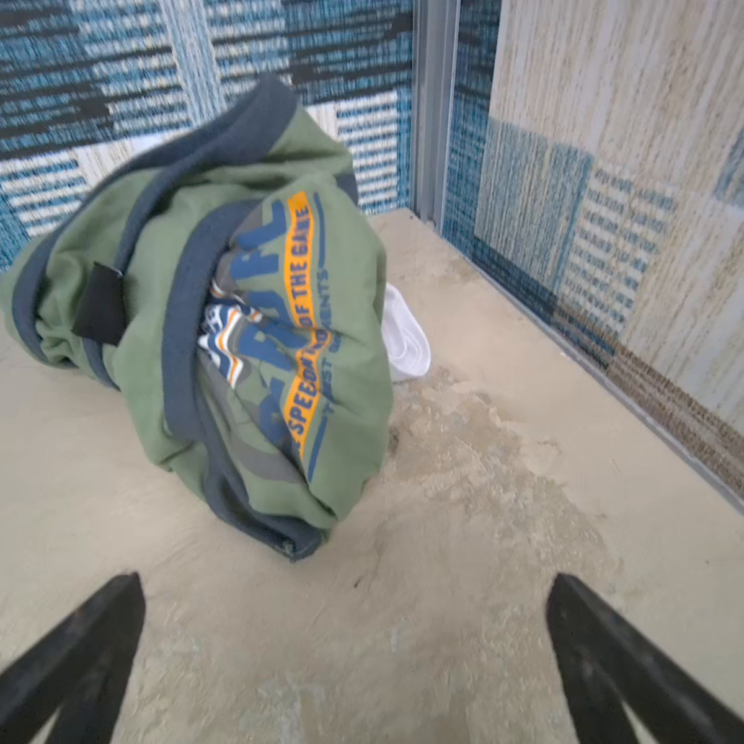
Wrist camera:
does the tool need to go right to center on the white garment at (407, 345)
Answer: yes
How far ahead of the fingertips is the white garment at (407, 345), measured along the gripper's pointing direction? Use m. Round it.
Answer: around 0.18 metres
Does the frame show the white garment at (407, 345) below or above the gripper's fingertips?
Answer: above
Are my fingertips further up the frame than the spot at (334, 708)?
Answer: yes
